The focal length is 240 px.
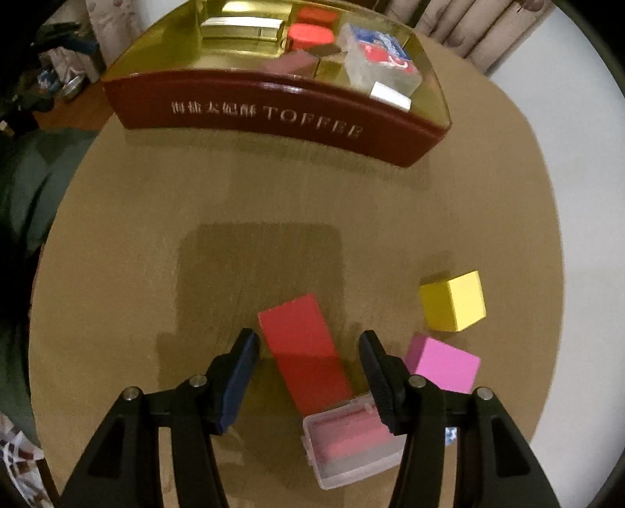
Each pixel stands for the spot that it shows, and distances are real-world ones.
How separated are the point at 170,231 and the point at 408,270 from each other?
0.488 feet

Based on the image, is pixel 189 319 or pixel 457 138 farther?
pixel 457 138

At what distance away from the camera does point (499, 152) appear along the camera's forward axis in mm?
215

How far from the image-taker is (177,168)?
0.127 m

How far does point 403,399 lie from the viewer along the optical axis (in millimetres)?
69

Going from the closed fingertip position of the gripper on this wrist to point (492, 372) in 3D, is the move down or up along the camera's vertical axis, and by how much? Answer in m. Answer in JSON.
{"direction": "down", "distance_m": 0.059}

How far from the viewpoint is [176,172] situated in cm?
12.7

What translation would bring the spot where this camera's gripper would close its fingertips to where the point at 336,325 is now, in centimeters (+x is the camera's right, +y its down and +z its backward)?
(1.4, -0.4, -0.4)

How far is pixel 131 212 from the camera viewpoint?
4.61 inches

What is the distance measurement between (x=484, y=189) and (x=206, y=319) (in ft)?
0.863

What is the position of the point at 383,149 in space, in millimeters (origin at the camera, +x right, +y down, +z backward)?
(50, -80, -145)

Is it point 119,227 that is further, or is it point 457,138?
point 457,138

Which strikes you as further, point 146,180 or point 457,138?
point 457,138

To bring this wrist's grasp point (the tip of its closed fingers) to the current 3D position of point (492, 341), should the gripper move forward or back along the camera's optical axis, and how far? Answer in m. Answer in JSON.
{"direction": "forward", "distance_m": 0.031}

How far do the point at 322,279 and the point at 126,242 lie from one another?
0.395 feet

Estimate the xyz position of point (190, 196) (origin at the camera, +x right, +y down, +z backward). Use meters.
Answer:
(-0.070, -0.042, -0.127)

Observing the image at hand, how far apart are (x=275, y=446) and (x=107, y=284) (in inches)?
5.50

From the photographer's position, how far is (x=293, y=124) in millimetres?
132

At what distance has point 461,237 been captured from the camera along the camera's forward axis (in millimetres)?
166

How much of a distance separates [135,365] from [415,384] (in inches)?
5.58

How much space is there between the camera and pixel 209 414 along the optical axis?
0.061 m

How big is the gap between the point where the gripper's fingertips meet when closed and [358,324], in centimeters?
2.9

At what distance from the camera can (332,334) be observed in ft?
0.432

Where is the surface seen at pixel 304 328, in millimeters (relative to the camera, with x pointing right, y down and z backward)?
(-3, 31, -123)

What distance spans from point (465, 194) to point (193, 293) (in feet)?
0.740
